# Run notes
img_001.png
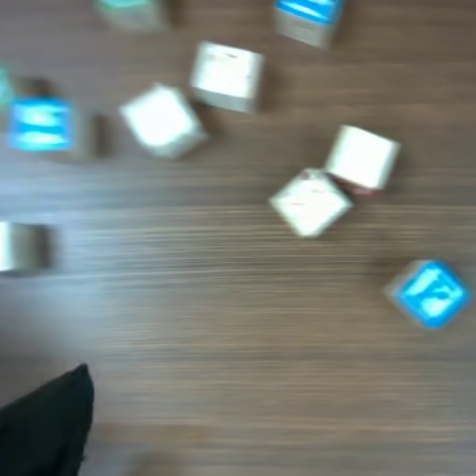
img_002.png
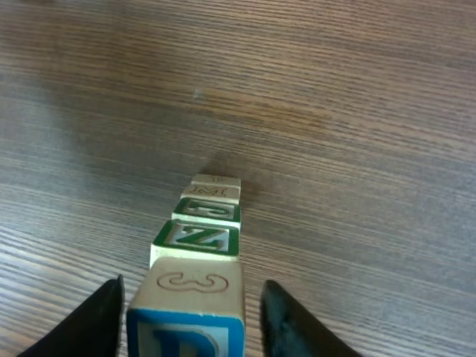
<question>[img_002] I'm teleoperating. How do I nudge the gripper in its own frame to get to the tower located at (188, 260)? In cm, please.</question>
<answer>Left: 0.1 cm, up: 0.3 cm, forward: 1.3 cm</answer>
